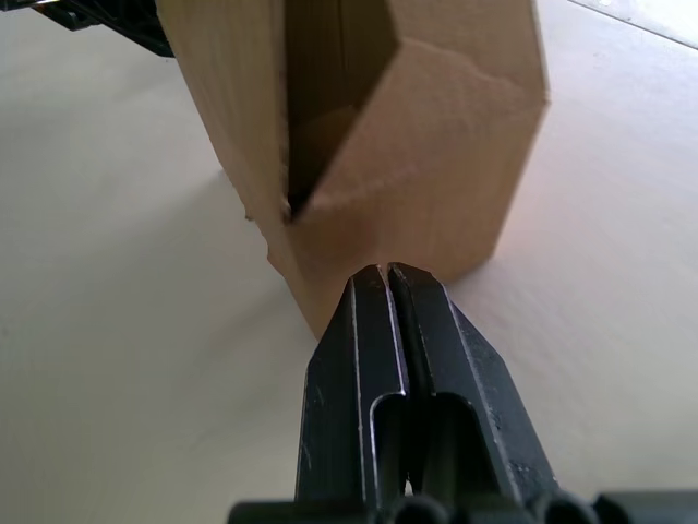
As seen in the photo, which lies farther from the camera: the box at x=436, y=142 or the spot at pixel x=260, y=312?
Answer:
The spot at pixel x=260, y=312 is the farther one.
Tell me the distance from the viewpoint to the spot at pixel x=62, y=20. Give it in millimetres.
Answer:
Somewhere near 172 mm.
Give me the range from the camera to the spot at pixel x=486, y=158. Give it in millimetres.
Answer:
The spot at pixel x=486, y=158 sits about 98 mm away.
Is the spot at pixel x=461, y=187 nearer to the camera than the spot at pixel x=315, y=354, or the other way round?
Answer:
The spot at pixel x=315, y=354 is in front.
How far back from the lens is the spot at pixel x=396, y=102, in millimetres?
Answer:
81 mm.
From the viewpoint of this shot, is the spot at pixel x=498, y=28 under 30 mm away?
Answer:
no
